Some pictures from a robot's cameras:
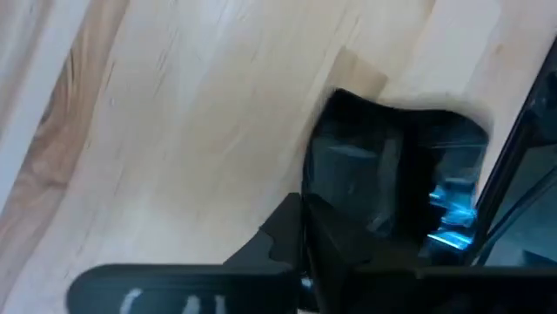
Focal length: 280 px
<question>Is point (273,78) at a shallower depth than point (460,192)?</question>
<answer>yes</answer>
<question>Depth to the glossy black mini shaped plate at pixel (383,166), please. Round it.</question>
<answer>around 14 centimeters</answer>
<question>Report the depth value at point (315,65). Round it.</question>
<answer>around 13 centimeters</answer>
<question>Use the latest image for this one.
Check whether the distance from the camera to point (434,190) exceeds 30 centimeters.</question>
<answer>no</answer>
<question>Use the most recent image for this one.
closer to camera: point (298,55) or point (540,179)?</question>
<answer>point (298,55)</answer>
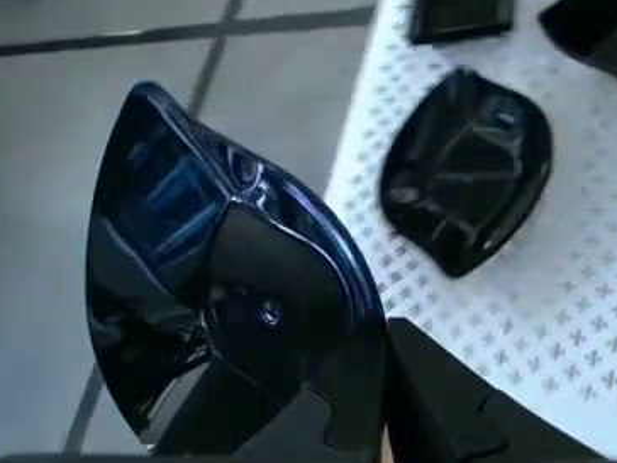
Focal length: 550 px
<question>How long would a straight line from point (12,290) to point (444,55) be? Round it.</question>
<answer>around 232 centimeters</answer>
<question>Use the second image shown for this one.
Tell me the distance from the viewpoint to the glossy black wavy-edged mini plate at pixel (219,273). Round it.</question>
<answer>around 13 centimeters</answer>
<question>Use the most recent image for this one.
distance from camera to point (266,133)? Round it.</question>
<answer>around 186 centimeters</answer>
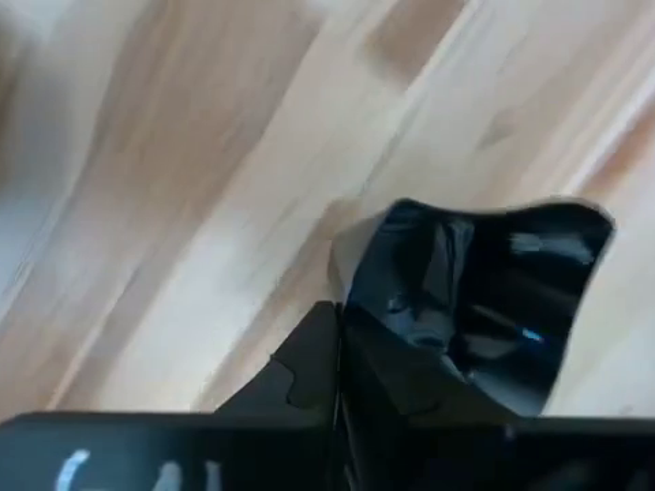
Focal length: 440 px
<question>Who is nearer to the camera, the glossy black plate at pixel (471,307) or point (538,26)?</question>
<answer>the glossy black plate at pixel (471,307)</answer>
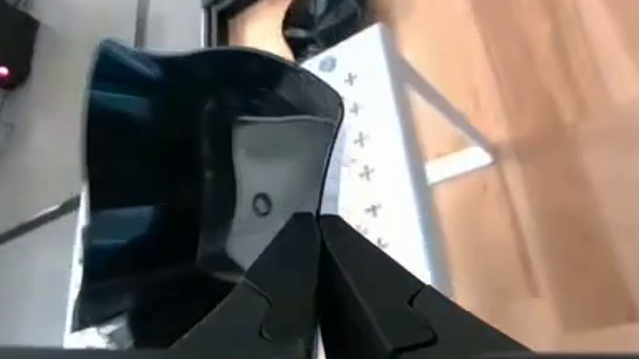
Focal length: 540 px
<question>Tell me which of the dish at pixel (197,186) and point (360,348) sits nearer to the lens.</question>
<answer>point (360,348)</answer>
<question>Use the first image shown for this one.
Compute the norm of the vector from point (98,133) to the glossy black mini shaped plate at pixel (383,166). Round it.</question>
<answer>around 13 centimeters</answer>
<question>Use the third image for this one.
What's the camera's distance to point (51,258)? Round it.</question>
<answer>around 12 centimeters</answer>
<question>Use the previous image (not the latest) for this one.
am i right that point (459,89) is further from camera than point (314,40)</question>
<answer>yes</answer>
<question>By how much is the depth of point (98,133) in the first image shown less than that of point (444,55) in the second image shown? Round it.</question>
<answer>24 centimeters</answer>
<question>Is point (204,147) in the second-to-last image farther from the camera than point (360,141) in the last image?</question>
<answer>no</answer>
